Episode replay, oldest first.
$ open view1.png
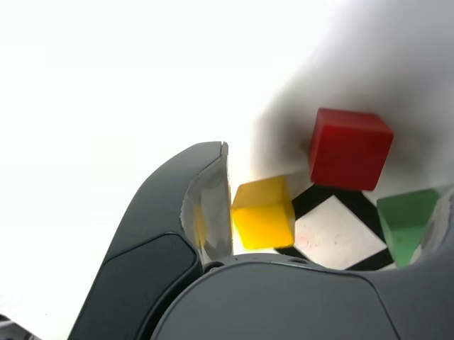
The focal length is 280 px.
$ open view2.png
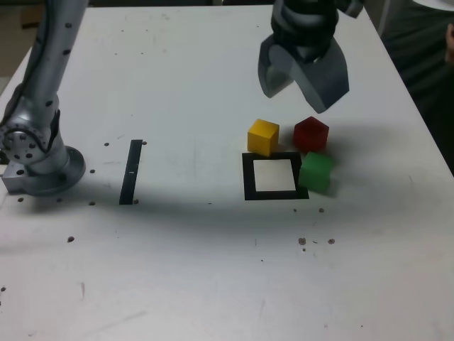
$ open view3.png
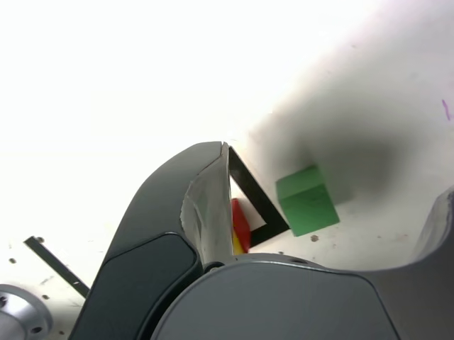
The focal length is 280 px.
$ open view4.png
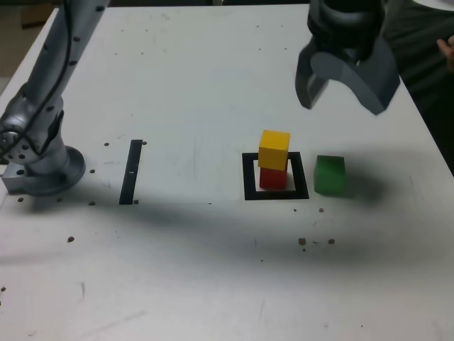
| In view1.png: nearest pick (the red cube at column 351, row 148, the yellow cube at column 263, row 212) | The red cube. |
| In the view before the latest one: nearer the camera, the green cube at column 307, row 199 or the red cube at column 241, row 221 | The green cube. |
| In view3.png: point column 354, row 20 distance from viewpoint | 8 in. |
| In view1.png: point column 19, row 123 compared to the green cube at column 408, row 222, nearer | The green cube at column 408, row 222. |
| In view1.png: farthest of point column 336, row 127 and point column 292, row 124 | Point column 292, row 124. |
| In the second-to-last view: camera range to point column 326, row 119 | 9 in. |
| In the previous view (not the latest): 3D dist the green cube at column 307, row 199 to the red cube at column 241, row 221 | 3 in. |
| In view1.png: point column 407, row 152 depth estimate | 8 in. |
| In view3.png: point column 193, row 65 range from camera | 9 in. |
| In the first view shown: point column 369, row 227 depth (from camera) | 9 in. |
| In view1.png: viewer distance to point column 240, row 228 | 8 in. |
